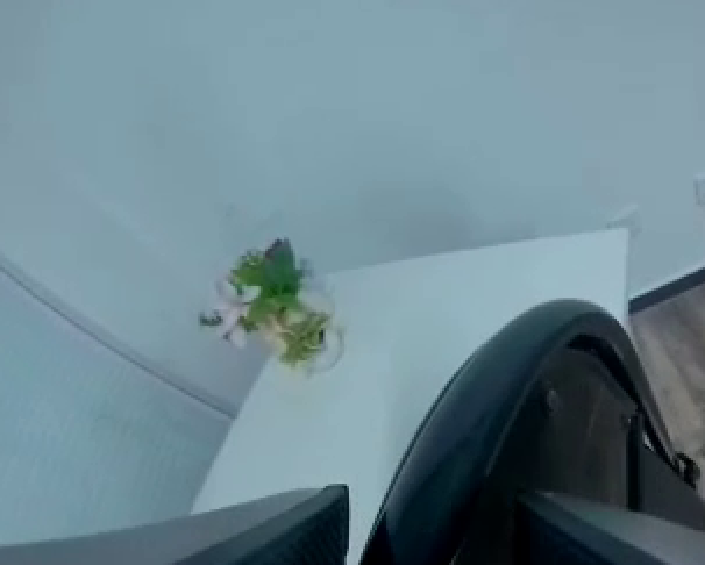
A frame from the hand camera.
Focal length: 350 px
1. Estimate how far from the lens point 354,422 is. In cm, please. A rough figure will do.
42 centimetres.
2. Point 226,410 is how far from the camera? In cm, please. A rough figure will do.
97 centimetres.
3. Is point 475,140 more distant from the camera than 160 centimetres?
No.
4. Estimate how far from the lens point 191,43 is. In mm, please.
633 millimetres.
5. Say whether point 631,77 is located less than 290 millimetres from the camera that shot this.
No.
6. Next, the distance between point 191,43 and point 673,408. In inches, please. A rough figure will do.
56 inches.
